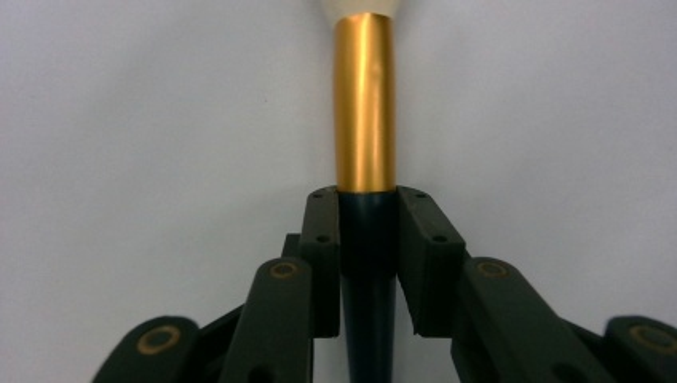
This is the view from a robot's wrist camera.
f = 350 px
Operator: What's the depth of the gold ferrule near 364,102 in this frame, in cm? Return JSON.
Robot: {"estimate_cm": 8.5}
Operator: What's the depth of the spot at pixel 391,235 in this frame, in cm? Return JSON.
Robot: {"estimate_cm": 9.3}
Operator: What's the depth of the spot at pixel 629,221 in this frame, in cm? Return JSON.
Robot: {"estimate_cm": 11.6}
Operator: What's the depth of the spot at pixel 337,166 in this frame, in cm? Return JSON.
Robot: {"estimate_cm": 9.1}
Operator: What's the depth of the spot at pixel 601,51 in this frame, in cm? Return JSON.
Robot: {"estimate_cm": 11.4}
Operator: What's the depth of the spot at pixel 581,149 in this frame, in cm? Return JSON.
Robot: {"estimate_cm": 11.5}
